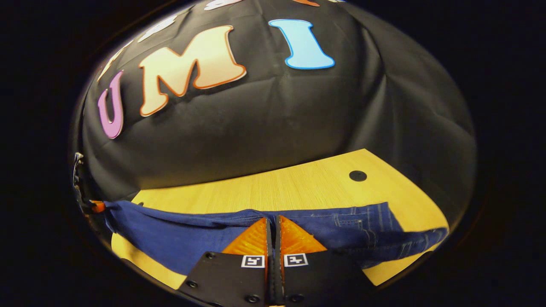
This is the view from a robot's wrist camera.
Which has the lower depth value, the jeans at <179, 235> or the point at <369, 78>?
The jeans at <179, 235>
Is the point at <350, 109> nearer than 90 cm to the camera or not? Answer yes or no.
Yes
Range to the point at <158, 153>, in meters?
0.39 m
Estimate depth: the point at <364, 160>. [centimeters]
45 cm
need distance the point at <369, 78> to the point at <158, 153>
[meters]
0.94 m
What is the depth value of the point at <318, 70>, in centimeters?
35 cm
